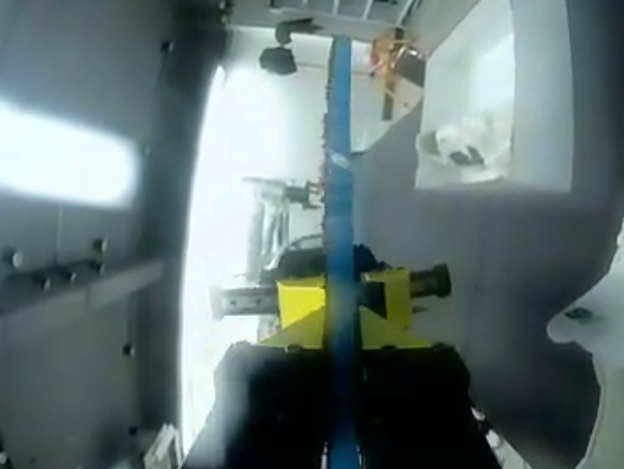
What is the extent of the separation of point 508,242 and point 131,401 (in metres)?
5.751

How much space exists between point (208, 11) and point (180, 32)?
54.3 centimetres

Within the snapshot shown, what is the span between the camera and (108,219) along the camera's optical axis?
368.0 cm

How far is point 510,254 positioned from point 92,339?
4.340 metres

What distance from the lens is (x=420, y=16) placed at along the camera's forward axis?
388.4 cm

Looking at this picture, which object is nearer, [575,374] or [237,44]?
[575,374]

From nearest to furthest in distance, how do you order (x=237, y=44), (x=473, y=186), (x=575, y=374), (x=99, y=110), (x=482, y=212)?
(x=575, y=374)
(x=473, y=186)
(x=482, y=212)
(x=99, y=110)
(x=237, y=44)

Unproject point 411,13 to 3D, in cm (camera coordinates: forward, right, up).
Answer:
(431.5, 133.5, 300.4)

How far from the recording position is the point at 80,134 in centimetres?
280.9

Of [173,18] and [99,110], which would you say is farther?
[173,18]

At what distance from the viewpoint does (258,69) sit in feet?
15.281

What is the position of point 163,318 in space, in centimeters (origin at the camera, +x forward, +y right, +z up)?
(485.8, -208.1, -122.1)

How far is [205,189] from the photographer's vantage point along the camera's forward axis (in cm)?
471.9

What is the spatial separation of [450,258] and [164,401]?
18.131ft

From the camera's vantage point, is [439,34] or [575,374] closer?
[575,374]

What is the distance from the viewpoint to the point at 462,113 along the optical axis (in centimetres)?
62.6

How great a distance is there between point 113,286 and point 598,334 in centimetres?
421.7

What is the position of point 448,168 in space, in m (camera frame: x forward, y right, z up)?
(0.628, 0.244, 0.115)

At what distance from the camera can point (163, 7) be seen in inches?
139.28

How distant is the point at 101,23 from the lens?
2557 mm

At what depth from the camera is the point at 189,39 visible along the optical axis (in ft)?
14.824

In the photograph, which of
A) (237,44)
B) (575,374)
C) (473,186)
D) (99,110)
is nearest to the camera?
(575,374)

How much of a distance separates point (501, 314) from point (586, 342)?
15.34 inches
